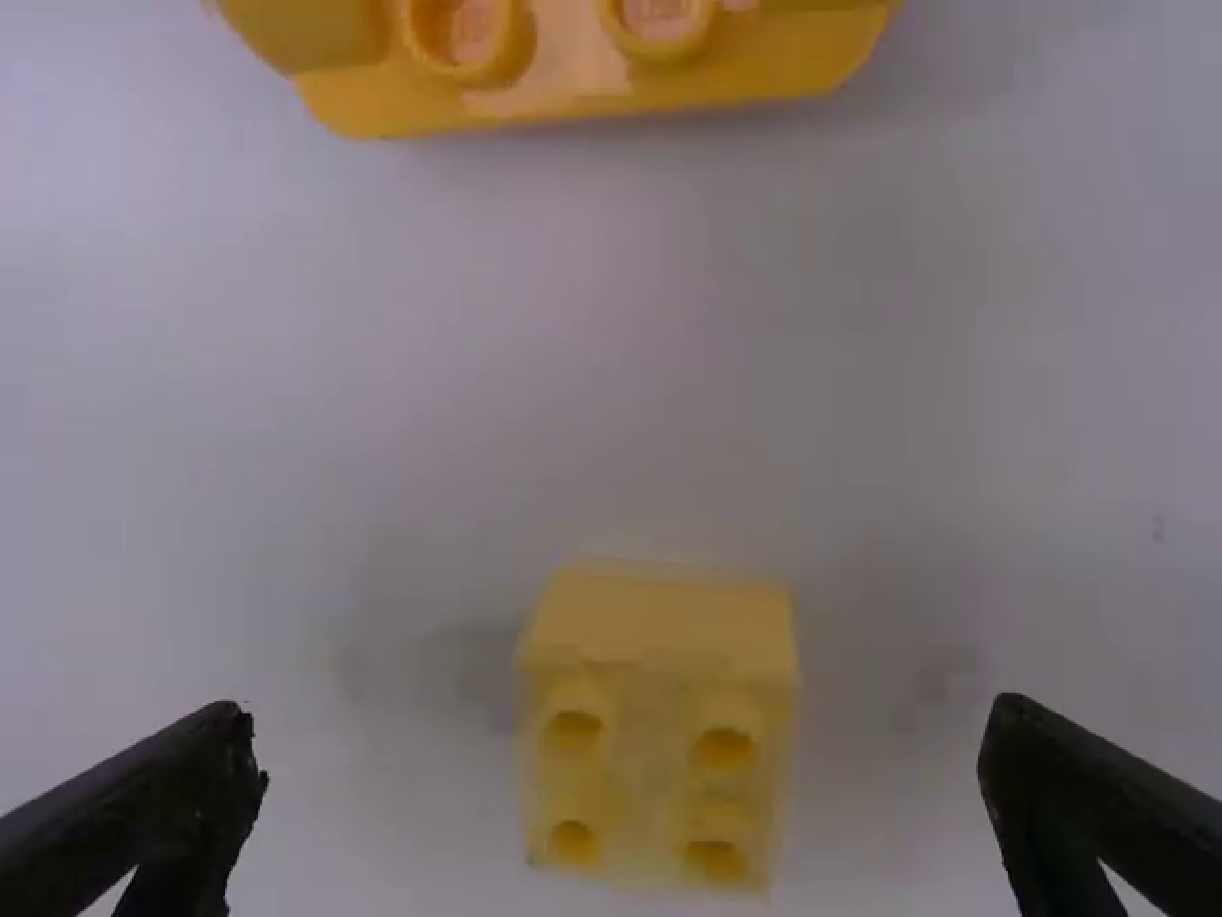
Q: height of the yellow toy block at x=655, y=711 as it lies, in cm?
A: 2.3
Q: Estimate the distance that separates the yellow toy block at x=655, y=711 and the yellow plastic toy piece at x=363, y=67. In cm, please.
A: 6.9
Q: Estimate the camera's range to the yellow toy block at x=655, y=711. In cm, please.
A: 8.2
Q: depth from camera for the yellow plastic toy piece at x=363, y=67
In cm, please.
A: 6.3
